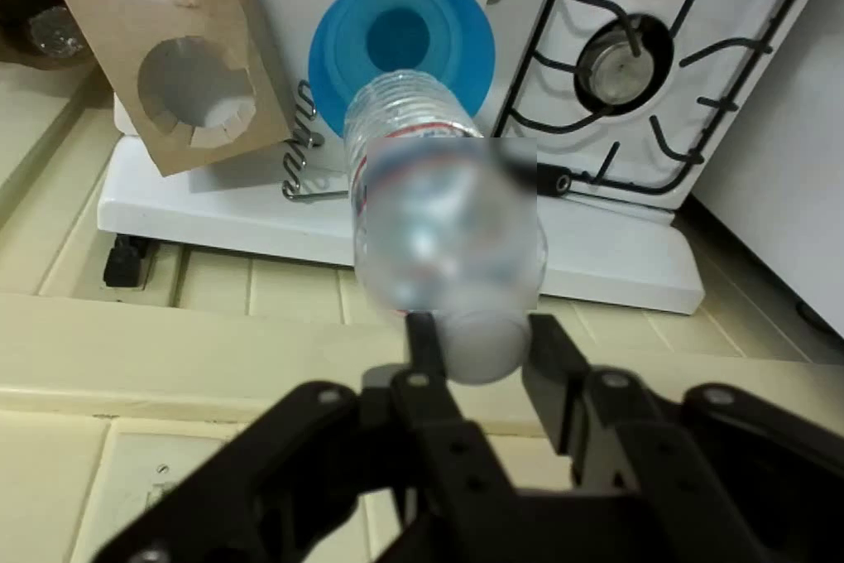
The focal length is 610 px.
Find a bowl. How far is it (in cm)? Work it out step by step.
Location: (340, 63)
Edge pixels: (308, 69), (494, 41)
Apparent span = √((494 - 308)² + (69 - 41)²) = 188 px
Real span ≈ 11.9 cm
Depth = focal length × real span / apparent span = 610 × 11.9 / 188 = 38.6 cm
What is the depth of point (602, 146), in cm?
65.0
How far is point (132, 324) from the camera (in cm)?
45.3
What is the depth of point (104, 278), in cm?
48.5
